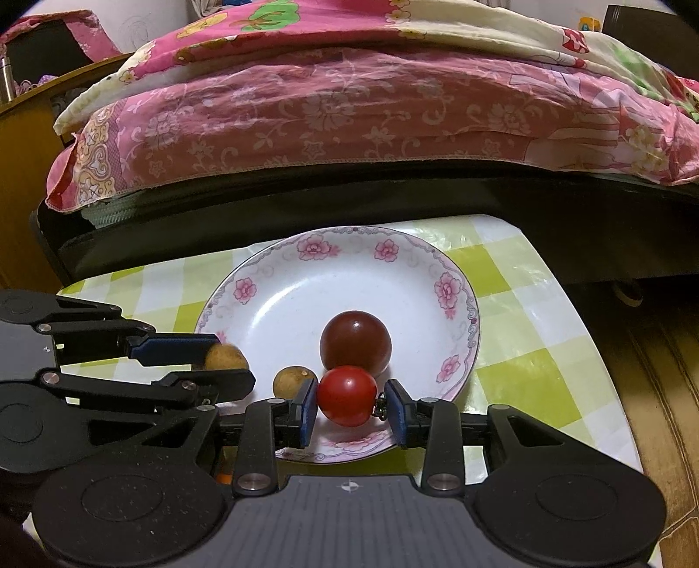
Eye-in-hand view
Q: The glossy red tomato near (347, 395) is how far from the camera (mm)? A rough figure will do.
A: 131 millimeters
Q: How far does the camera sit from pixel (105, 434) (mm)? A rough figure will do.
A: 78 millimeters
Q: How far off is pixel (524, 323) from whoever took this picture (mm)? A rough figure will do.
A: 208 millimeters
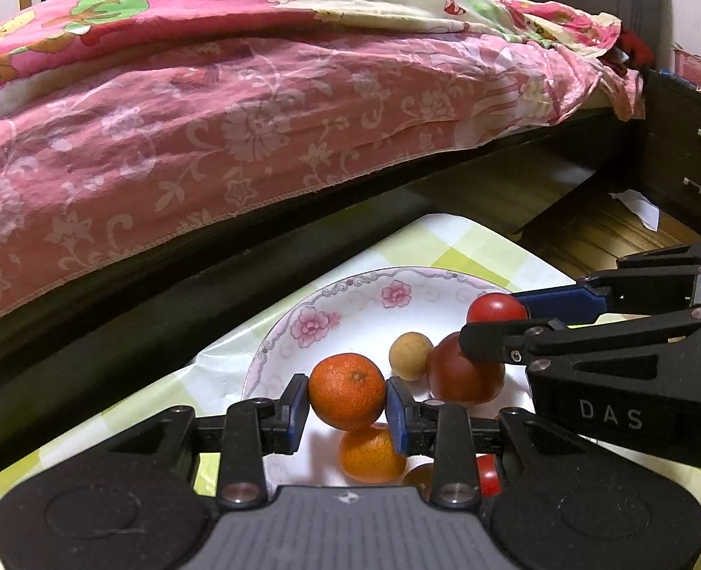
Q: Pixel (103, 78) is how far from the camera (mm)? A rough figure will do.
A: 150 millimeters
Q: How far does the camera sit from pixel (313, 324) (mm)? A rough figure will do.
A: 211 millimeters
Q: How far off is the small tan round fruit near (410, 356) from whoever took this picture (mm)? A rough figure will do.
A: 191 millimeters
